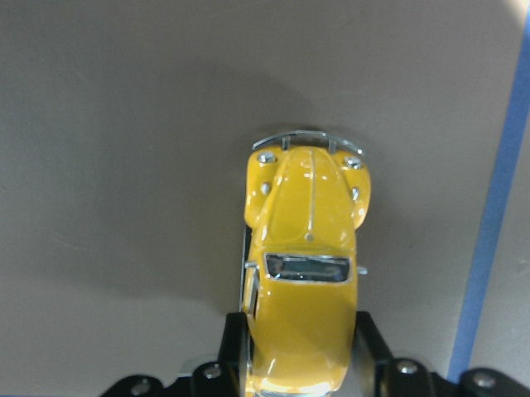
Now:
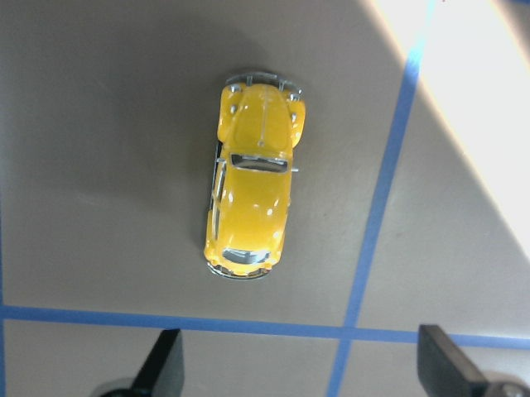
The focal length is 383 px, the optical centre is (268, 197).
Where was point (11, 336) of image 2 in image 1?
out of view
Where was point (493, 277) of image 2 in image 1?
out of view
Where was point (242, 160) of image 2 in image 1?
moved
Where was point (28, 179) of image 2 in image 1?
out of view
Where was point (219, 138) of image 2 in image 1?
moved
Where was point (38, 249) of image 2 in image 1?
[10, 319]
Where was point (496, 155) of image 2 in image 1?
out of view
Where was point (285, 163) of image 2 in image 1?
moved
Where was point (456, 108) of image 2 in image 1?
out of view
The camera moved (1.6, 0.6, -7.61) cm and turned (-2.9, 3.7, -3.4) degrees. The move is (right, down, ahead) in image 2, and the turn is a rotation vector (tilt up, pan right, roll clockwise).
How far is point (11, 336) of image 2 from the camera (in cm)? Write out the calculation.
In image 1: out of view, so can't triangulate
Estimated depth ~ 25.4 cm
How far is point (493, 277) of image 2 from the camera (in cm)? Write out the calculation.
In image 1: out of view, so can't triangulate
Estimated depth ~ 29.2 cm
